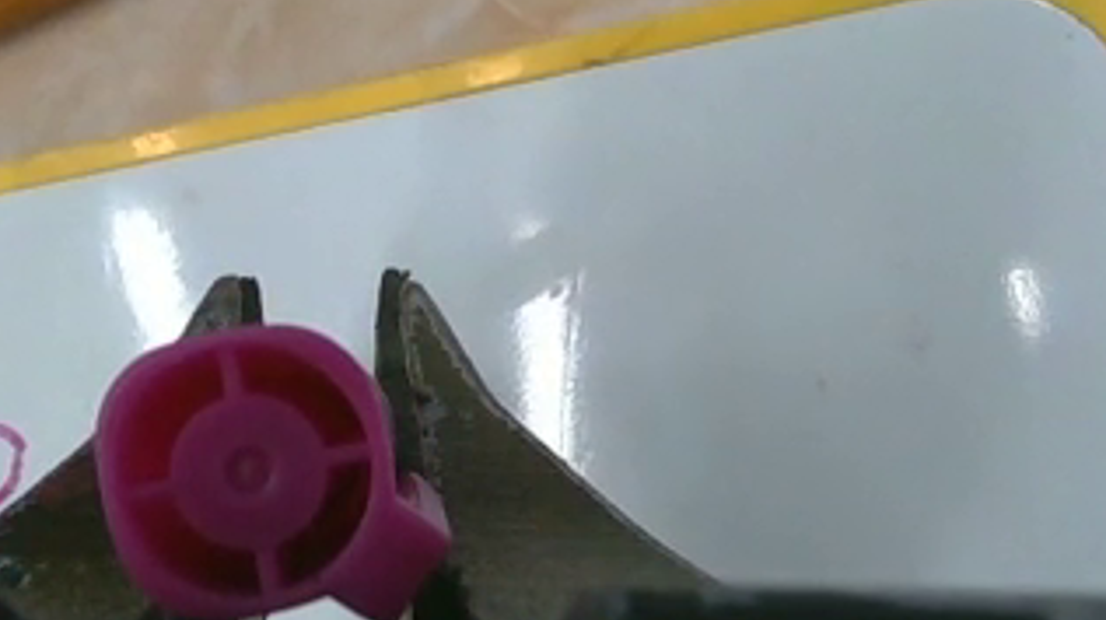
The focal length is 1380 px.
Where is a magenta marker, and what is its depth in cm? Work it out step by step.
Position in the image: (246, 474)
Opposite edges: (99, 472), (400, 472)
Span in pixels = 400 - 99 = 301 px
True span ≈ 1.7 cm
Depth = focal length · true span / span in pixels = 1380 · 1.7 / 301 = 7.8 cm
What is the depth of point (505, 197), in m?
0.216
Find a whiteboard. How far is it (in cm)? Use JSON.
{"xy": [789, 288], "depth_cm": 20.0}
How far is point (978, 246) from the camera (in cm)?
19.0
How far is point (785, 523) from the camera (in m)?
0.202
